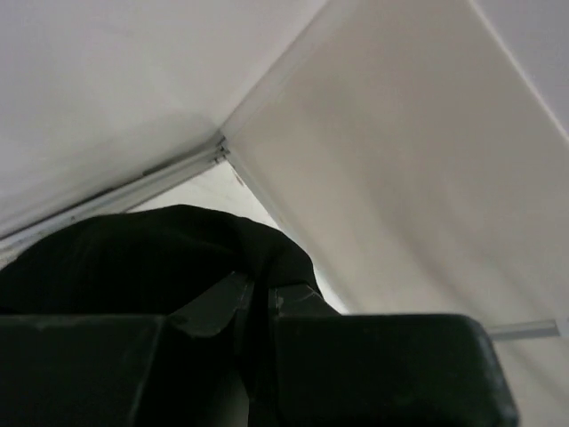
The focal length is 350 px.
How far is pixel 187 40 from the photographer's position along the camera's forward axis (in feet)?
1.328

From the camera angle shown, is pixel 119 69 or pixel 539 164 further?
pixel 539 164

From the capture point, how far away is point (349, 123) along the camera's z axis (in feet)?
2.212

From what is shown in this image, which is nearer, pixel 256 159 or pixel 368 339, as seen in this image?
pixel 368 339

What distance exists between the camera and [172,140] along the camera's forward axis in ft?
2.191

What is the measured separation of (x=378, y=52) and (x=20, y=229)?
0.654 meters

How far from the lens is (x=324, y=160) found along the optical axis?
0.740m

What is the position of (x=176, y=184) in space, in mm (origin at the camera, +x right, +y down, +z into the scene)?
(-232, -71, 728)

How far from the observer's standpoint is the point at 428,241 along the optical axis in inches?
27.27

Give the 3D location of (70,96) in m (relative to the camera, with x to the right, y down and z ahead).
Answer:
(-0.222, -0.125, 0.353)

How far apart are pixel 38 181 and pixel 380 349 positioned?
552mm

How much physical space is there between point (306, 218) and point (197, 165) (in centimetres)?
27.8

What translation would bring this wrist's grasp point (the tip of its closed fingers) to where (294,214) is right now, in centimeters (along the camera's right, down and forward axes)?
(2.5, -2.5, 69.5)

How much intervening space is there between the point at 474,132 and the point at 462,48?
132 mm

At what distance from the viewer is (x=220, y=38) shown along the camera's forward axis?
45.3cm

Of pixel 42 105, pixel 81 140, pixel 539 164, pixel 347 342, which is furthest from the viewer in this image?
pixel 539 164

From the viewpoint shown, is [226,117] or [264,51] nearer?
[264,51]

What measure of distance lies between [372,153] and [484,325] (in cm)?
42.0

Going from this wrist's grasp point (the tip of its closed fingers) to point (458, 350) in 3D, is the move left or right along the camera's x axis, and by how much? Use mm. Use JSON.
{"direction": "right", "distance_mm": 22}

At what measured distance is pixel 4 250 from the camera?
508 millimetres

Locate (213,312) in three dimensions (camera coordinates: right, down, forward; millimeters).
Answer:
(-17, 21, 79)

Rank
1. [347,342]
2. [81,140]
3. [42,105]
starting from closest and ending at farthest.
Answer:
[347,342] → [42,105] → [81,140]

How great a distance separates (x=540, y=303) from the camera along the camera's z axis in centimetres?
62.9

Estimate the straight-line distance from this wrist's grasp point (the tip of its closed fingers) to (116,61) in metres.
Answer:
0.321

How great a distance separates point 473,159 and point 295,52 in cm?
38.2

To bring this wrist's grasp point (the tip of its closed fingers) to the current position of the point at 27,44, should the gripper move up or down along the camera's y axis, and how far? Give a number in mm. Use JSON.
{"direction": "up", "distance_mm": 150}

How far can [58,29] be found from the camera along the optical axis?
0.273 m
